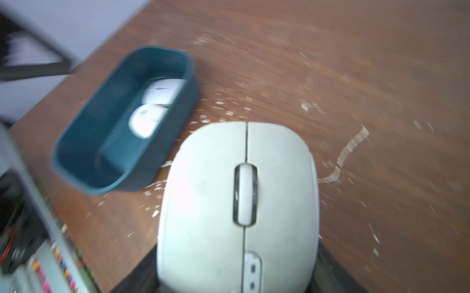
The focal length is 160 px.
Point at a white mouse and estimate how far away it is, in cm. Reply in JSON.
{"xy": [239, 226], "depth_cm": 5.2}
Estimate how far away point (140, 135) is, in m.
0.275
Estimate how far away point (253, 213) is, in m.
0.053
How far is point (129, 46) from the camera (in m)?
0.442
